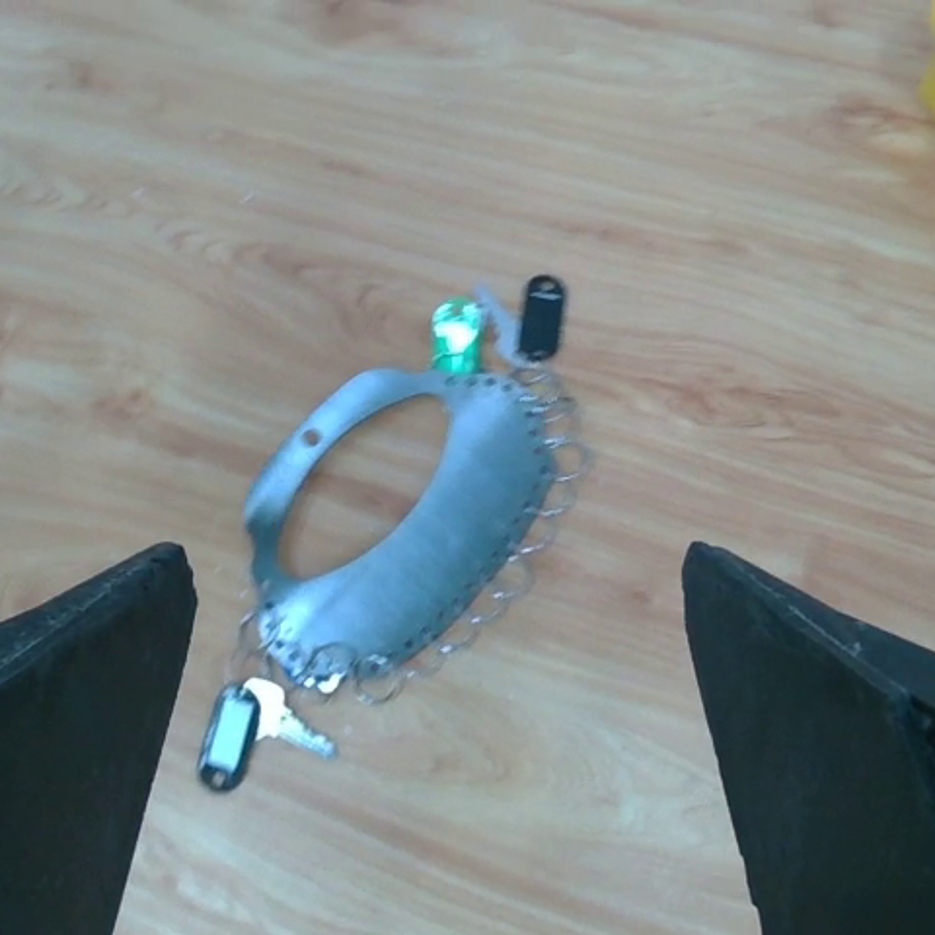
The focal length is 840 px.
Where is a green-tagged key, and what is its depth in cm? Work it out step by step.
Location: (456, 322)
Edges: (457, 299), (457, 373)
Size in the image = 373 - 299 = 74 px
Actual size ~ 3.8 cm
Distance from the camera = focal length * actual size / size in the image = 840 * 3.8 / 74 = 43.1 cm
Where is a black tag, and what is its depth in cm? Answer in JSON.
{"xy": [548, 297], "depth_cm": 43.4}
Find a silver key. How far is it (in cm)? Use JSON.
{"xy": [279, 721], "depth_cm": 38.2}
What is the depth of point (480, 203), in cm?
45.8
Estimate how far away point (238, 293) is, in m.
0.45
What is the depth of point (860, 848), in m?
0.09
